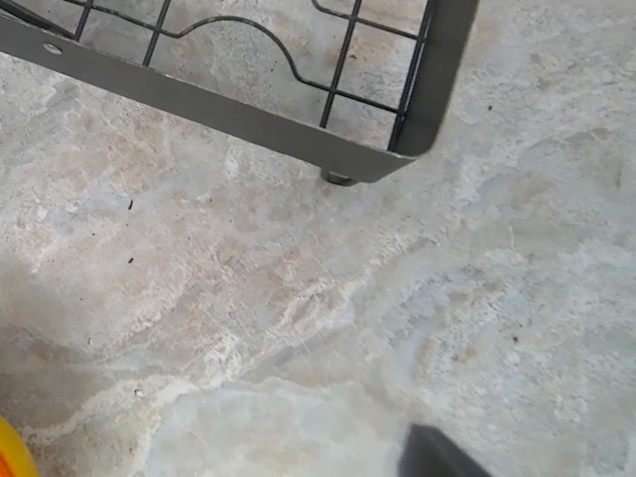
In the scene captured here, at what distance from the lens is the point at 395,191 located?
27.2cm

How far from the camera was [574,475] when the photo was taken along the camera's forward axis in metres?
0.284

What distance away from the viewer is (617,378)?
29.1 cm

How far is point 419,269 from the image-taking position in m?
0.273

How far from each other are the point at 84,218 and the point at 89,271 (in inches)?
1.01

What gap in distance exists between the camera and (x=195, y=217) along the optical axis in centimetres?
24.8

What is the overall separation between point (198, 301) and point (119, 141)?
0.087 m

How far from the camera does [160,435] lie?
24.1 centimetres

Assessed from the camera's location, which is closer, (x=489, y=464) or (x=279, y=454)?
(x=279, y=454)

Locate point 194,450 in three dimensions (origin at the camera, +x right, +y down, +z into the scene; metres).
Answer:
(-0.061, 0.095, 0.244)

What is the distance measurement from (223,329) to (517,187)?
0.527 ft

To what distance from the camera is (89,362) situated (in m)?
0.234

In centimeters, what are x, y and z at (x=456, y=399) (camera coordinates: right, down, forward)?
(5.9, 6.9, 27.4)

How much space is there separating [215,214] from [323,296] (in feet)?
0.212

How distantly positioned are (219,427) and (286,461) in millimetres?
34

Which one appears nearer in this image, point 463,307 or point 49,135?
point 49,135

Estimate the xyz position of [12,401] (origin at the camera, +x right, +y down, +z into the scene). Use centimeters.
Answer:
(-14.8, 7.7, 22.4)

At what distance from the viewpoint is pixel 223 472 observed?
24.7cm

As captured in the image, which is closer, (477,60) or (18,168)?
(18,168)

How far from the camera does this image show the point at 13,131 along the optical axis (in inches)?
8.92

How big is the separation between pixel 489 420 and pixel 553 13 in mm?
194
